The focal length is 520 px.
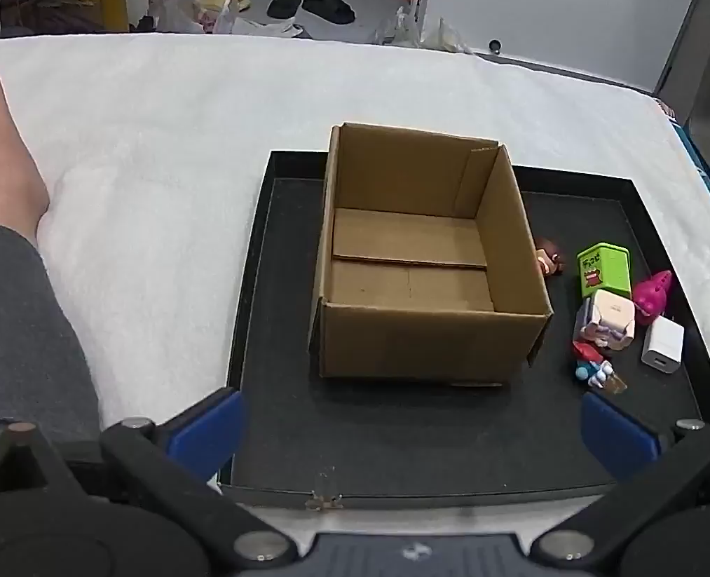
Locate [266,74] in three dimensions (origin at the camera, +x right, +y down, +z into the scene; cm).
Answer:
(-12.7, -29.1, 67.9)

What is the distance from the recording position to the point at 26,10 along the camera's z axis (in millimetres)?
1122

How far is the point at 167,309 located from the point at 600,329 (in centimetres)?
35.3

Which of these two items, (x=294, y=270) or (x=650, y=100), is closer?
(x=294, y=270)

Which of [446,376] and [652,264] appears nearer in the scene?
[446,376]

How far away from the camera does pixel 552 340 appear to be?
0.418 meters

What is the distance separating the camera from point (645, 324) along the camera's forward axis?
0.423 metres

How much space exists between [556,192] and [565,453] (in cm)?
29.5

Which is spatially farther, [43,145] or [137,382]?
[43,145]

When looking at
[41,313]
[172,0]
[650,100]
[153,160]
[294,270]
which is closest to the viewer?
[41,313]

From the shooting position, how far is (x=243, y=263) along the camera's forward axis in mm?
455

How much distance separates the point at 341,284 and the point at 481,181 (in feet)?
0.497

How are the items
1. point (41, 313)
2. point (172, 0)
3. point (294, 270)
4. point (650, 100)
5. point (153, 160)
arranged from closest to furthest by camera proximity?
point (41, 313)
point (294, 270)
point (153, 160)
point (650, 100)
point (172, 0)

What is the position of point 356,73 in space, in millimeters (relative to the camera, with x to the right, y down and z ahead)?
(-3, -296, 689)

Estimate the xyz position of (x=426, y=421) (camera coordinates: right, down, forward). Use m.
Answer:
(0.050, 0.095, 0.369)

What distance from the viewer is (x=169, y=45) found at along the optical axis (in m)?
0.734

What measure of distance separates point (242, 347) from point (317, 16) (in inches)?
68.76

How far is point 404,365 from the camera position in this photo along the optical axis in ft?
1.160

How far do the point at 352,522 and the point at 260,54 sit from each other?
0.645m

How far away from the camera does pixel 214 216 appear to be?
0.492 m

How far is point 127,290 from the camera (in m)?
0.432

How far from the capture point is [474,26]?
150.4 cm

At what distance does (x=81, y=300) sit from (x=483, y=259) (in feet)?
1.175
